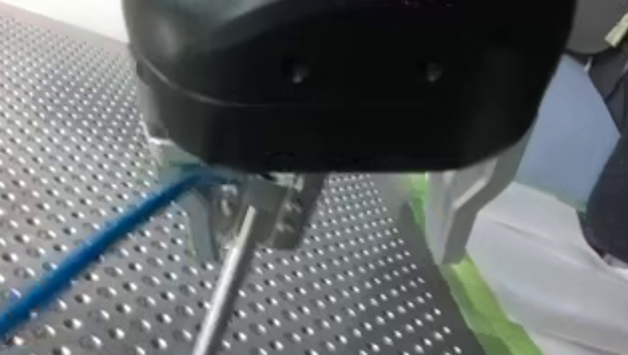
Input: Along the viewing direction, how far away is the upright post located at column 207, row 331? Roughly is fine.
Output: Somewhere near 19 centimetres.
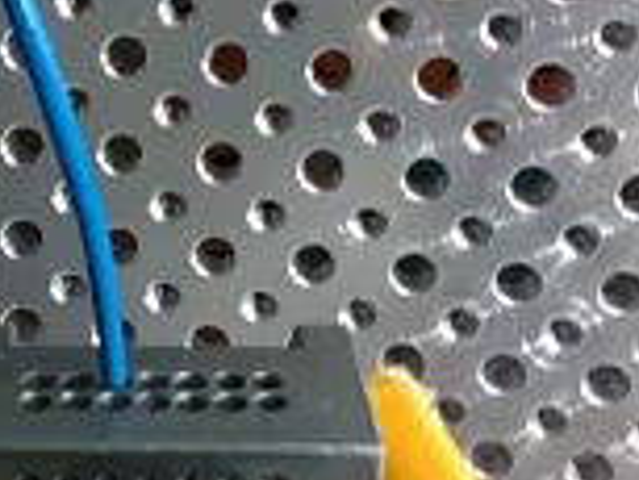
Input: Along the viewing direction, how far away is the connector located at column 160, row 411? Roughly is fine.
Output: Somewhere near 11 centimetres.
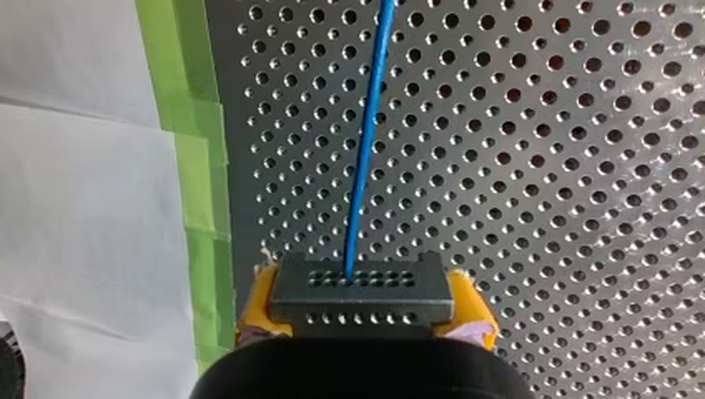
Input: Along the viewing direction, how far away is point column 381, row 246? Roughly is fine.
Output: Somewhere near 37 centimetres.
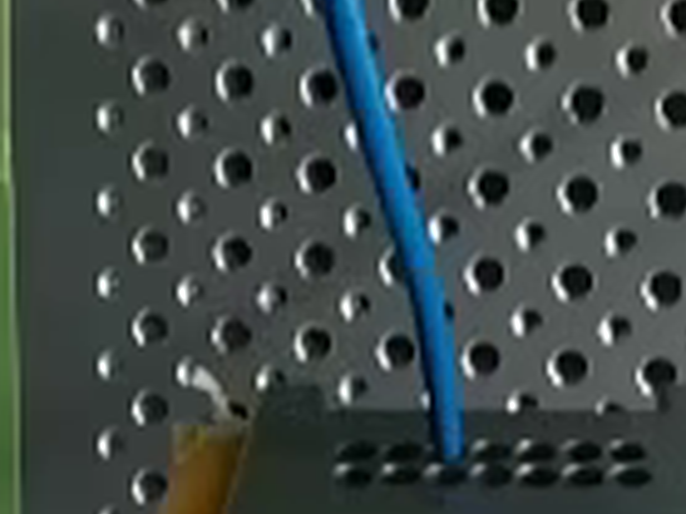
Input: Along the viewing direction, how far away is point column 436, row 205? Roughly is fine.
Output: Somewhere near 33 centimetres.
